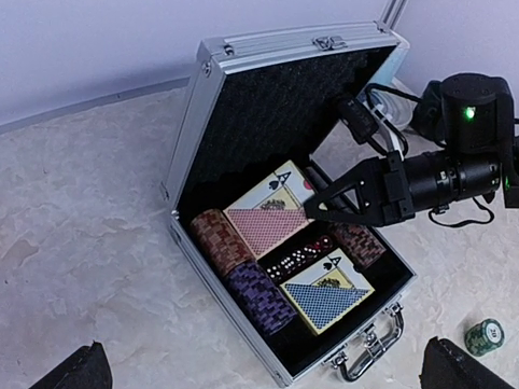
**Question:** What distance separates the handle from the camera?
1) 24.8 centimeters
2) 52.8 centimeters
3) 36.2 centimeters
**Answer:** 3

**Question:** Is the handle right of the gripper or left of it?
1) left
2) right
**Answer:** 2

